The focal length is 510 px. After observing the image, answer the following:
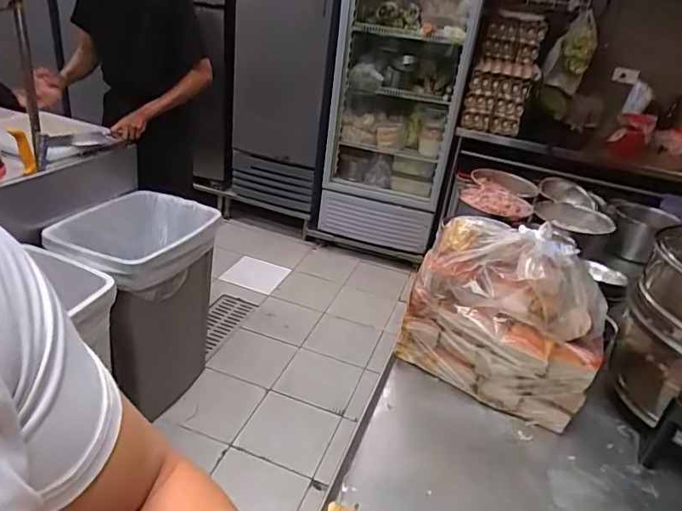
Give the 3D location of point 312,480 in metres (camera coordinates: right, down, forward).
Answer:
(-0.094, 0.748, 1.687)

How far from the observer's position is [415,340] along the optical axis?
89.5 centimetres

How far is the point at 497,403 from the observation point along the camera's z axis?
2.796ft

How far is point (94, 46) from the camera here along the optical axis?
180.8cm

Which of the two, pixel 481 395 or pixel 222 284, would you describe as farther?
pixel 222 284

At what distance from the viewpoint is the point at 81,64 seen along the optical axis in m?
1.806

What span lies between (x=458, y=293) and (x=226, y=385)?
1.501 metres

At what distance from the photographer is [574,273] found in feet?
2.490

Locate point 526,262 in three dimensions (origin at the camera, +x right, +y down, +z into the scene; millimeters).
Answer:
(274, 11, 761)

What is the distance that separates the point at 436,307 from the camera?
0.846 metres

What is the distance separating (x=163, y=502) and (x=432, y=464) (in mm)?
517

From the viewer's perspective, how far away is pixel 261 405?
6.547ft

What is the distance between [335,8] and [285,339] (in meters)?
1.438

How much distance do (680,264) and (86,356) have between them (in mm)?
850

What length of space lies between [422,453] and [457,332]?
7.78 inches

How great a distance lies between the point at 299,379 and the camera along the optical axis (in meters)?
2.134

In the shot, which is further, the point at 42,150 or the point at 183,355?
the point at 183,355

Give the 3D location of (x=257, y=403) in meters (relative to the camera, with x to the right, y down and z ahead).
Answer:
(-0.330, 0.587, 2.001)

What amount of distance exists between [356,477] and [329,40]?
6.591 feet

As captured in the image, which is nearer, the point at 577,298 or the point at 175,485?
the point at 175,485

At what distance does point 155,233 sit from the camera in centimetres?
182.9

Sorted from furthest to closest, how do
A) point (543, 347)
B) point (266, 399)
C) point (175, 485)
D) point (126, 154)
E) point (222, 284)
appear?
point (222, 284) → point (266, 399) → point (126, 154) → point (543, 347) → point (175, 485)

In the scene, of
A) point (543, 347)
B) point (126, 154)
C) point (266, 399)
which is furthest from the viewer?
point (266, 399)
